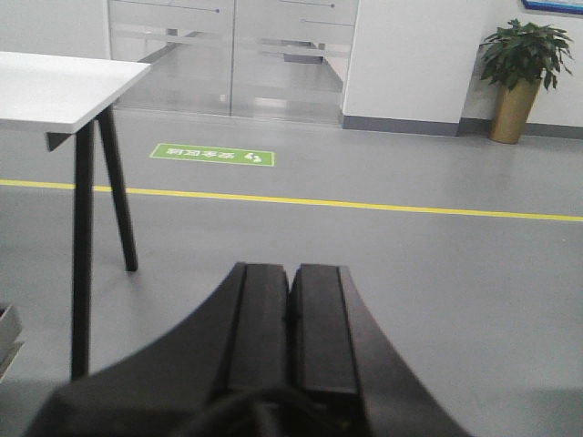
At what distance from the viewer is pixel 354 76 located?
3434 mm

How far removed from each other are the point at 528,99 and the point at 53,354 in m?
3.559

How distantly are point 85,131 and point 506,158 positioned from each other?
9.920 feet

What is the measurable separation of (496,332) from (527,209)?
46.65 inches

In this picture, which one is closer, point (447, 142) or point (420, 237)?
point (420, 237)

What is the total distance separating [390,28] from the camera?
331.6 centimetres

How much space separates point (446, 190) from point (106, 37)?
2.551m

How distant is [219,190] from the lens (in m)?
2.328

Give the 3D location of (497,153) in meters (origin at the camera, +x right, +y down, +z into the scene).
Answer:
(1.601, -0.338, 3.365)

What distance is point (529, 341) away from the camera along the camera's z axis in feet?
4.857

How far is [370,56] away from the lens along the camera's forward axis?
338.3 cm

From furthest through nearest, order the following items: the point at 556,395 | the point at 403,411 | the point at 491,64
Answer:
the point at 491,64, the point at 556,395, the point at 403,411

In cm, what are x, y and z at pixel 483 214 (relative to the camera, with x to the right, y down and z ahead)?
(104.1, 8.0, 234.5)

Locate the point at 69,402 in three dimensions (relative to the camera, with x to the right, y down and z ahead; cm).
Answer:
(-2.9, 2.8, 6.3)

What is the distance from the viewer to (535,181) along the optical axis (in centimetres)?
288.0

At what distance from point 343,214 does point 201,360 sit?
2149 mm

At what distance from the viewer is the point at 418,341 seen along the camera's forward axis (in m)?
1.432

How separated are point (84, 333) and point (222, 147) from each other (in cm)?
191.1

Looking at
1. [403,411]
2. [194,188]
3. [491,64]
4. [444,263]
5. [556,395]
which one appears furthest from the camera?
[491,64]

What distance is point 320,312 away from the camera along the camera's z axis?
0.099 m

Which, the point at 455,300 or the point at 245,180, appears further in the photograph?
the point at 245,180

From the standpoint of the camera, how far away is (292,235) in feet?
6.454

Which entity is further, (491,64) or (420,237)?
(491,64)
